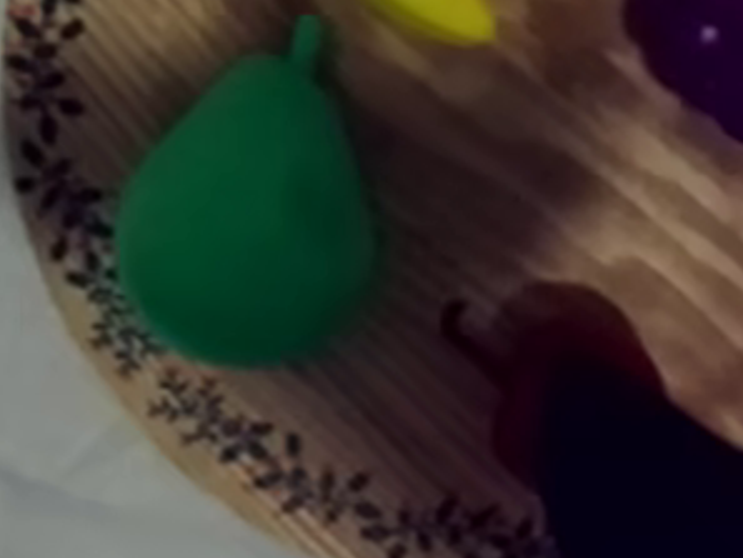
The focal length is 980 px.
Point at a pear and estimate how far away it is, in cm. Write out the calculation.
Pixel: (248, 251)
Endpoints: (205, 93), (279, 364)
Apparent size = sqrt((279 - 205)**2 + (364 - 93)**2) = 281 px
Physical size ~ 6.9 cm
Distance from the camera = focal length * physical size / apparent size = 980 * 6.9 / 281 = 24.1 cm
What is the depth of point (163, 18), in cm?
27.6
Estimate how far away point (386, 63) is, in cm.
26.5
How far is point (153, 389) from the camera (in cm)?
28.8
